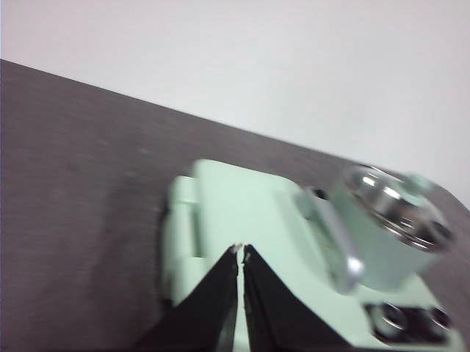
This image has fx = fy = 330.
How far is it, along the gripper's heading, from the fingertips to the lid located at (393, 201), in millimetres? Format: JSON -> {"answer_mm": 279}
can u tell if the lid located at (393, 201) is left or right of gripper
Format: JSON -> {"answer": "right"}
